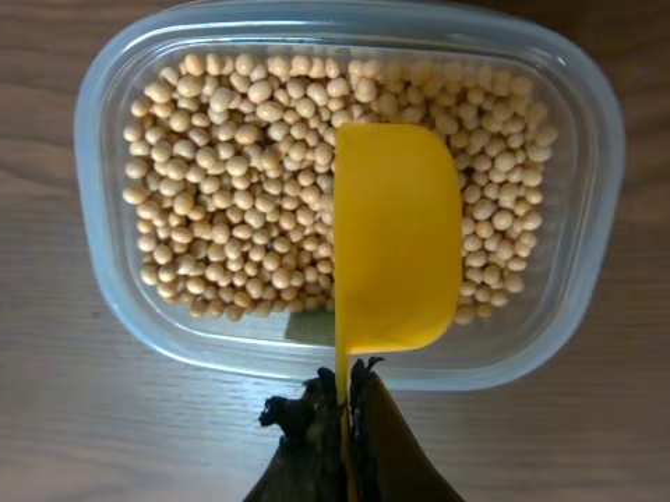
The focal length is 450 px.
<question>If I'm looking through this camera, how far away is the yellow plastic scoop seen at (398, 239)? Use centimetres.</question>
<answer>10.1 centimetres</answer>
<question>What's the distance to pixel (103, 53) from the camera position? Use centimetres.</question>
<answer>12.6 centimetres</answer>
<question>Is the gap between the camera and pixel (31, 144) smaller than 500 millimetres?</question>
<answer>yes</answer>
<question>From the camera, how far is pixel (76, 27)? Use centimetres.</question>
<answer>19.1 centimetres</answer>
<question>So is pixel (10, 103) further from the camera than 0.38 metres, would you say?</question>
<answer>no</answer>
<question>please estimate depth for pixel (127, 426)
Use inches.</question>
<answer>10.6 inches</answer>
